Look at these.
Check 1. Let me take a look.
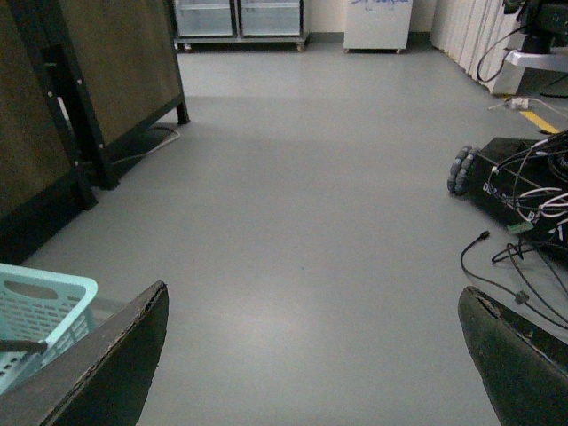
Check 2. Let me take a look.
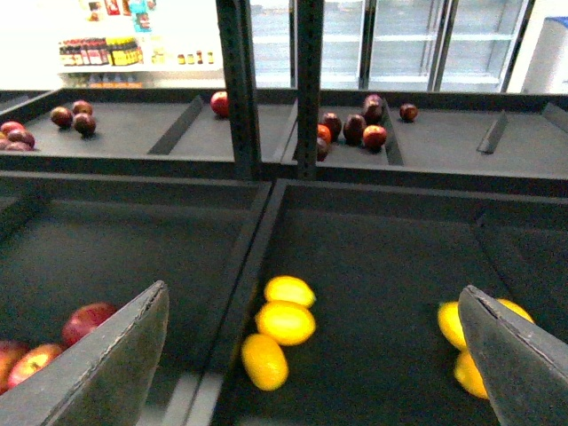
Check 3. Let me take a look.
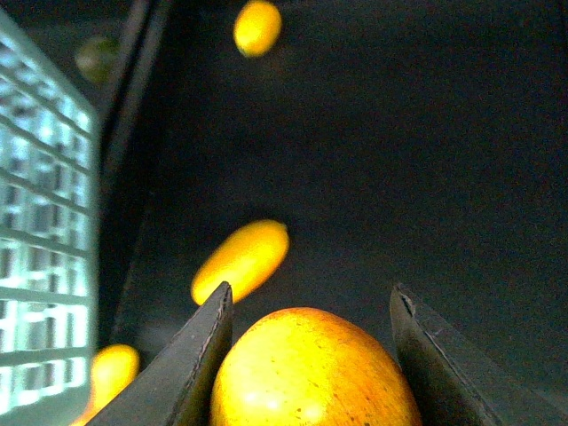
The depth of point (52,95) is 27.8cm.
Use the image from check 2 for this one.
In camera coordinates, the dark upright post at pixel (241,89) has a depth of 76.1cm.
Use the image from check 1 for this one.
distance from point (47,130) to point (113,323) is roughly 109.8cm
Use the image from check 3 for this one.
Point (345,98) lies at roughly 49.9cm from the camera.
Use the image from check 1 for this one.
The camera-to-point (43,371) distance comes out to 6.6cm.
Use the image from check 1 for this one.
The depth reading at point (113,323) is 7.8cm.
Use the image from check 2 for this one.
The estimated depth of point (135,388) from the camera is 8.2cm.
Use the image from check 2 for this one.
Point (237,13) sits 67.7cm from the camera.
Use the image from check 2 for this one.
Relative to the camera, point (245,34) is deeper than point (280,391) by 20.8cm.
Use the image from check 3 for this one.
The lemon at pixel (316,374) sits 6.6cm from the camera.
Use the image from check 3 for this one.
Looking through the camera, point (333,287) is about 39.2cm away.
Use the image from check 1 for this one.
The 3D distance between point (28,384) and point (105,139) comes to 127.3cm.
